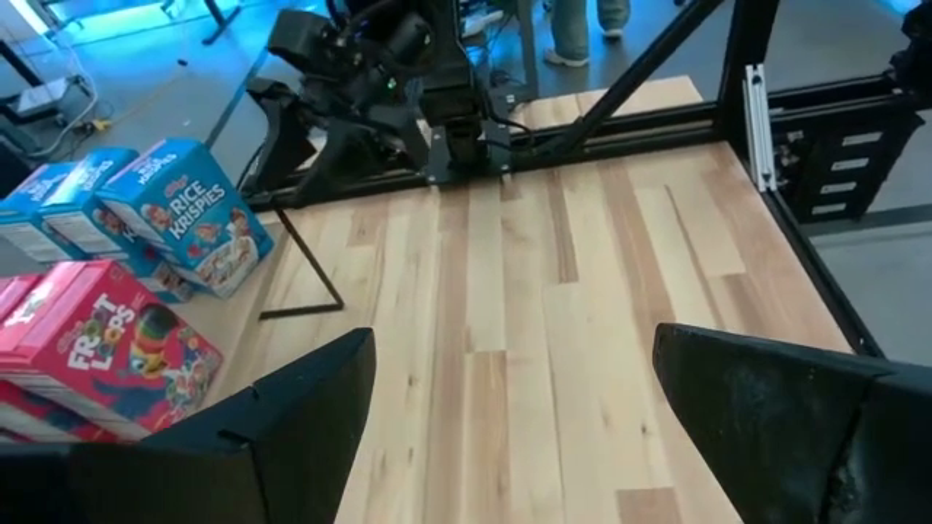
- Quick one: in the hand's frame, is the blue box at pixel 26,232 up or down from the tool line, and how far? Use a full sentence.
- The up/down move of the end effector in its own frame that lines it up with the blue box at pixel 26,232 is 42 millimeters down.
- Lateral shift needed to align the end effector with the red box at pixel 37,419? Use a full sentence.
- The off-center distance of the red box at pixel 37,419 from the gripper centerline is 277 millimeters to the left.
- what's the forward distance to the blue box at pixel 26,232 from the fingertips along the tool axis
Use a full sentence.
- The axial distance from the jaws to the blue box at pixel 26,232 is 247 millimeters.
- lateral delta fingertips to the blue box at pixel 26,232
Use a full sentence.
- The sideways correction needed to align the end effector with the blue box at pixel 26,232 is 350 millimeters to the left.
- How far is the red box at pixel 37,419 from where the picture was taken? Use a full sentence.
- The camera sees the red box at pixel 37,419 at a depth of 287 millimeters.
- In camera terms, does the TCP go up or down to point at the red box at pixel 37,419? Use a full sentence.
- For the jaws to point directly at the red box at pixel 37,419, the camera frame direction is down.
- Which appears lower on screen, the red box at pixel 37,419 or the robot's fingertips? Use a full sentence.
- The red box at pixel 37,419 is lower in the image.
